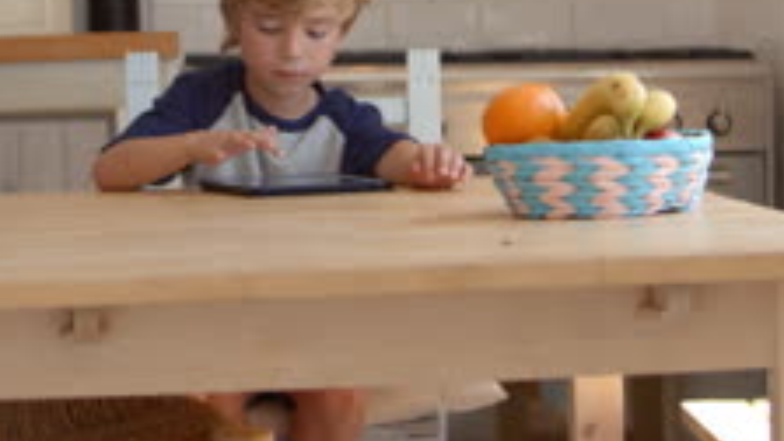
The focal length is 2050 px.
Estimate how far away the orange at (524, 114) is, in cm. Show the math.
Edges: (482, 114), (567, 114)
Real span ≈ 9.4 cm
Apparent span = 567 - 482 = 85 px
Depth = focal length · real span / apparent span = 2050 · 9.4 / 85 = 226.7 cm
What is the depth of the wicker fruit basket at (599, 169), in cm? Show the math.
Edges: (487, 172), (715, 155)
Real span ≈ 23.1 cm
Apparent span = √((715 - 487)² + (172 - 155)²) = 229 px
Depth = focal length · real span / apparent span = 2050 · 23.1 / 229 = 206.8 cm
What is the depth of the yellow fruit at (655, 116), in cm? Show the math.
Edges: (655, 88), (655, 137)
Real span ≈ 5.1 cm
Apparent span = 137 - 88 = 49 px
Depth = focal length · real span / apparent span = 2050 · 5.1 / 49 = 213.4 cm
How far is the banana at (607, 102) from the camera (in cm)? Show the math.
Edges: (632, 72), (579, 139)
Real span ≈ 8.8 cm
Apparent span = √((632 - 579)² + (139 - 72)²) = 85 px
Depth = focal length · real span / apparent span = 2050 · 8.8 / 85 = 212.2 cm
